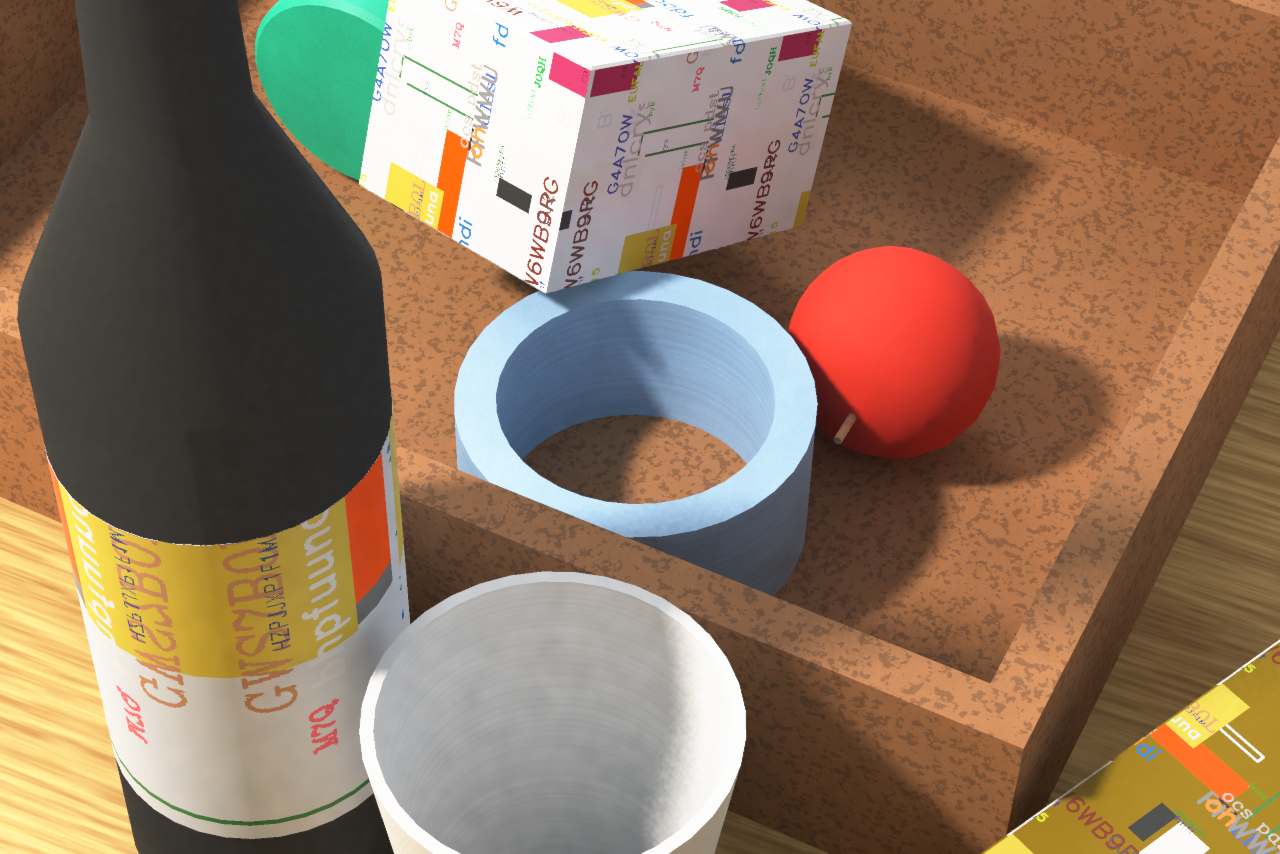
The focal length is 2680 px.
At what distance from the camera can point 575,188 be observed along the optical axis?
0.725 meters

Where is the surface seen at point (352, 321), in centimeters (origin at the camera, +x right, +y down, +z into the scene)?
(-5.9, -2.2, 54.9)

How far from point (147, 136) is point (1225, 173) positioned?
44.6 centimetres

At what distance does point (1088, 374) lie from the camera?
2.631 feet

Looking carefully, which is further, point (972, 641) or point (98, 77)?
point (972, 641)

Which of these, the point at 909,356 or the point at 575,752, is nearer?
the point at 575,752

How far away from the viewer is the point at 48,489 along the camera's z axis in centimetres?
75.2

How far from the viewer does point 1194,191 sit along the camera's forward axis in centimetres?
85.7

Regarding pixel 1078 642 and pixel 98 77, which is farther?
pixel 1078 642

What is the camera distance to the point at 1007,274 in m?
0.830

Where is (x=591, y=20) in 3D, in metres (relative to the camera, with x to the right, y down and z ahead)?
(-0.013, -0.113, 0.741)

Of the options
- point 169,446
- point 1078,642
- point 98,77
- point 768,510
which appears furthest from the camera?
point 768,510

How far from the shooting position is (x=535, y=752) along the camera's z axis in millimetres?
655

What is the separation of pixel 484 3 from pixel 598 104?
0.157 feet

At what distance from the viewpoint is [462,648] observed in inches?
24.53

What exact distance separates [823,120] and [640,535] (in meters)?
0.169

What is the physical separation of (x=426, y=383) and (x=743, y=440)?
3.85 inches

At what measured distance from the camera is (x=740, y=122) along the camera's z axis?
0.769m

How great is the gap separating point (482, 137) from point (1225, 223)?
253 mm

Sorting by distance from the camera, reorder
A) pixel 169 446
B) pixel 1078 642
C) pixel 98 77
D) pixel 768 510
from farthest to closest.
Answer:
pixel 768 510
pixel 1078 642
pixel 169 446
pixel 98 77

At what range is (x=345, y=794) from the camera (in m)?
0.643

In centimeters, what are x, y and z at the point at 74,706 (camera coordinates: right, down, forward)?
(-15.2, 7.5, 71.8)

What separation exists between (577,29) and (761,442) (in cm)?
12.7
